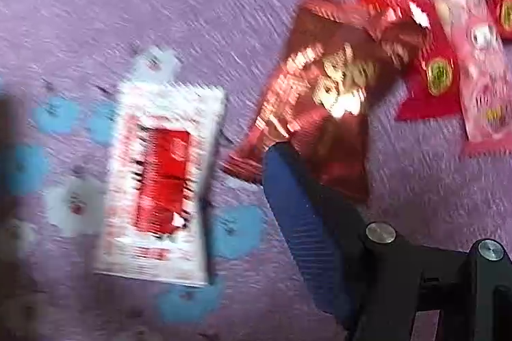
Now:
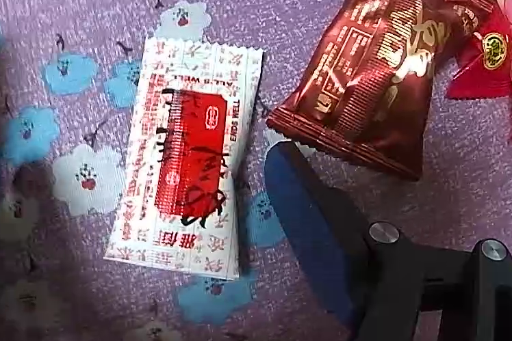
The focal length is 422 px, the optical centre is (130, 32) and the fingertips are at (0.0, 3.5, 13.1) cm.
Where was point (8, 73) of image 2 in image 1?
[4, 115]
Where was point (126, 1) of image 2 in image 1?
[105, 50]
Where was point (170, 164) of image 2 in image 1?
[144, 191]
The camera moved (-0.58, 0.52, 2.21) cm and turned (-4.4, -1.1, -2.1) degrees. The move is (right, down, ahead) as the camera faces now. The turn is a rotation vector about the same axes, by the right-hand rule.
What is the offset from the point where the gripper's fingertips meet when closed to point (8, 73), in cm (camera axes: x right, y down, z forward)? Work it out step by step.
Same point in image 1: (4, 115)
Lens distortion: small
Corrected for the turn = (4, 115) rotated by (4.4, 1.1, 2.1) degrees = (12, 77)
Disparity in x = 12 − 8 = 4 px, too small to triangulate
Estimated depth ≈ 14.9 cm
Right of the camera = (x − centre x) × depth / focal length = (8 − 130) × 14.9 / 422 = -4.3 cm
Down from the camera = (y − centre y) × depth / focal length = (73 − 32) × 14.9 / 422 = 1.4 cm
Offset = (right, down, depth) − fingertips = (-4.3, 1.4, 14.9) − (0.0, 3.5, 13.1) = (-4.3, -2.1, 1.8) cm
Would closing now pinch that exact spot? no
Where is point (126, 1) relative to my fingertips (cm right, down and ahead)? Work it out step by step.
Same point in image 1: (105, 50)
Lens distortion: small
Corrected for the turn = (105, 50) rotated by (4.4, 1.1, 2.1) degrees = (113, 17)
Disparity in y = 17 − 1 = 16 px
Pixels from centre = 17 − 32 = -15 px
Depth = (focal length × move down − pixels from centre × move ahead) / disparity = (422 × 0.52 − (-15) × 2.21) / 16 = (219.44 − (-33.15)) / 16 = 252.59 / 16 = 15.8 cm
Right of the camera = (x − centre x) × depth / focal length = (126 − 130) × 15.8 / 422 = -0.1 cm
Down from the camera = (y − centre y) × depth / focal length = (1 − 32) × 15.8 / 422 = -1.2 cm
Offset = (right, down, depth) − fingertips = (-0.1, -1.2, 15.8) − (0.0, 3.5, 13.1) = (-0.1, -4.7, 2.7) cm
Would closing now pinch that exact spot? no
